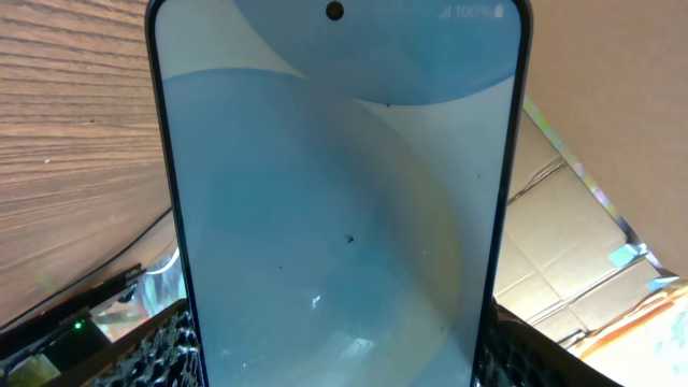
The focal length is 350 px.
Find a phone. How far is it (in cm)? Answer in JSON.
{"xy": [340, 102], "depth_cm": 6.4}
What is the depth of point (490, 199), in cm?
7.0
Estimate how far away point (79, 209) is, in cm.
29.1
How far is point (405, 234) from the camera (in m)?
0.07
